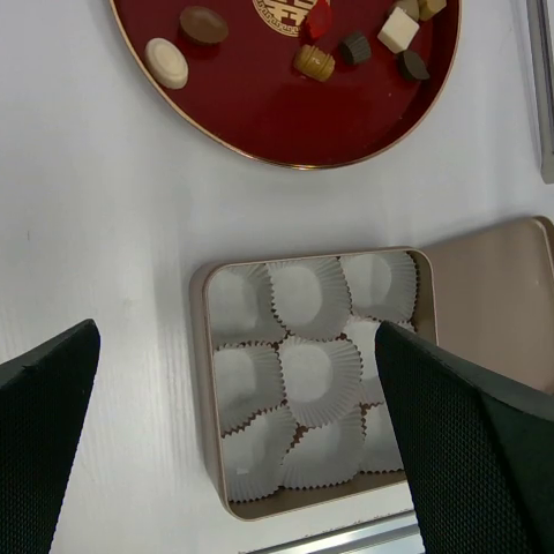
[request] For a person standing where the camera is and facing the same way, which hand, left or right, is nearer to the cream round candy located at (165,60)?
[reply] Left
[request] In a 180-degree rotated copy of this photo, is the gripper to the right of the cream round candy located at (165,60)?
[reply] No
